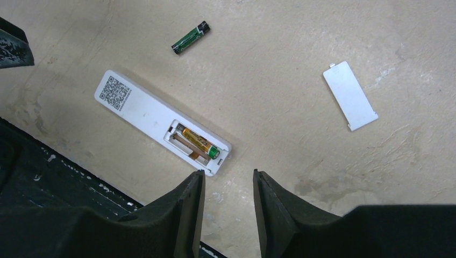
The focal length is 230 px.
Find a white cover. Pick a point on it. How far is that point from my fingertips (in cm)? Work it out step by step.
Where the fingertips would meet: pixel (229, 173), depth ≈ 14.8 cm
White cover: pixel (350, 96), depth ≈ 21.5 cm
Forward = object depth − fingertip depth = 21.5 − 14.8 = 6.7 cm
Right of the fingertips ≈ 11.1 cm
Down from the fingertips ≈ -5.9 cm
Total distance = √(forward² + right² + down²) = √(6.7² + 11.1² + (-5.9)²) = 14.2 cm
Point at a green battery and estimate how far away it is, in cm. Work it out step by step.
Location: (191, 37)
Edge pixels: (174, 50), (208, 25)
Size in pixels = √((208 − 174)² + (50 − 25)²) = 42 px
Actual size ≈ 4.2 cm
Distance = focal length × actual size ÷ size in pixels = 230 × 4.2 ÷ 42 = 23.0 cm
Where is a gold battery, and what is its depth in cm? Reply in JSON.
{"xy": [199, 142], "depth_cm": 22.0}
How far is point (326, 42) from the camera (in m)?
0.218
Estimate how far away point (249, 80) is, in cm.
23.2
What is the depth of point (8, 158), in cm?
27.3
